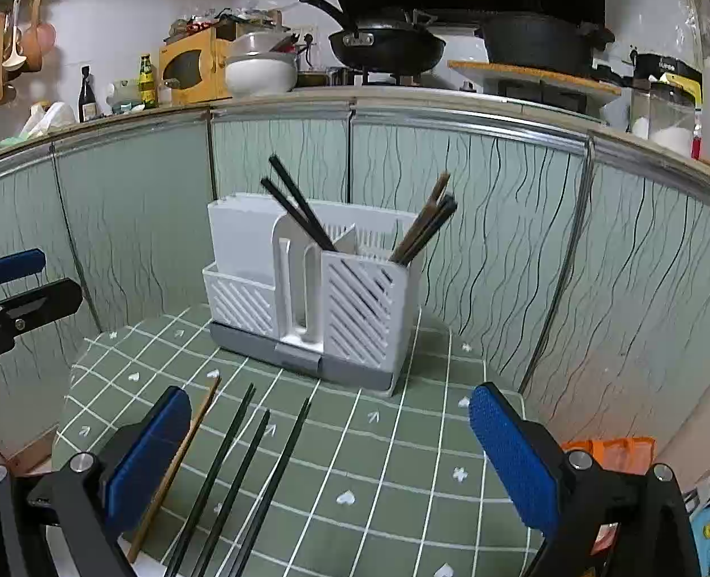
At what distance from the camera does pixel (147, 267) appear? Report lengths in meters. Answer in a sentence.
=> From where the picture was taken, pixel (147, 267) is about 0.803 m away.
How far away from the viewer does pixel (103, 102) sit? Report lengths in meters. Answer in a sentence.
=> The distance between the lens and pixel (103, 102) is 0.909 m.
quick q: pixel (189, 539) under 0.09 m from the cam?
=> no
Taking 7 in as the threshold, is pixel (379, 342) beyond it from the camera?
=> yes
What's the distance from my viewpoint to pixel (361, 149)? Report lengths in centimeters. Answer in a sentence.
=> The depth of pixel (361, 149) is 65.1 cm.
